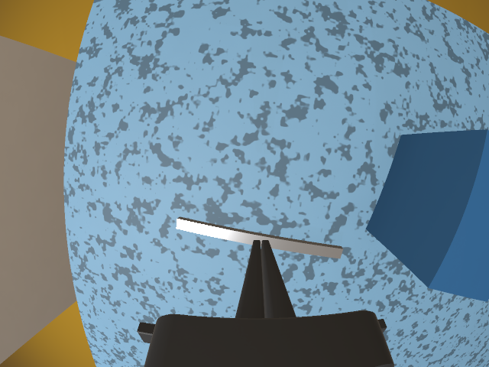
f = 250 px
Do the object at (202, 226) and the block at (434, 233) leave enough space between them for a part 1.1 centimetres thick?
yes
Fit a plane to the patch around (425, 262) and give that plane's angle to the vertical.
approx. 0°
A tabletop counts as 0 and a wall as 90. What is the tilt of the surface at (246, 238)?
approx. 1°
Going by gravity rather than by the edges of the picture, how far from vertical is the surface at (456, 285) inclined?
approx. 90°
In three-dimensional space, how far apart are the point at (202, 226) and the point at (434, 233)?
approx. 14.9 centimetres
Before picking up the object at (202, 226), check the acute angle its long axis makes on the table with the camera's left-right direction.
approx. 9°
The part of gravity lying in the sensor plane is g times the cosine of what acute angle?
approx. 80°
